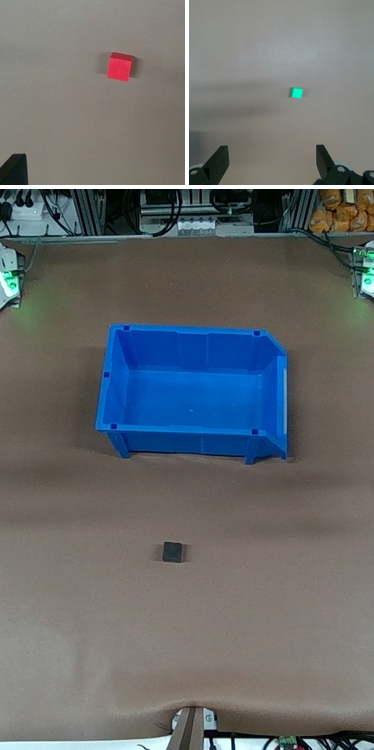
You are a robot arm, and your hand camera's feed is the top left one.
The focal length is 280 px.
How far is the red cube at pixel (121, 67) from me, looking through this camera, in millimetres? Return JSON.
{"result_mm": 441}
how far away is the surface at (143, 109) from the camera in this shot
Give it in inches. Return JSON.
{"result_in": 19.5}
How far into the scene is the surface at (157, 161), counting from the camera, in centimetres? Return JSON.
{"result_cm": 53.0}
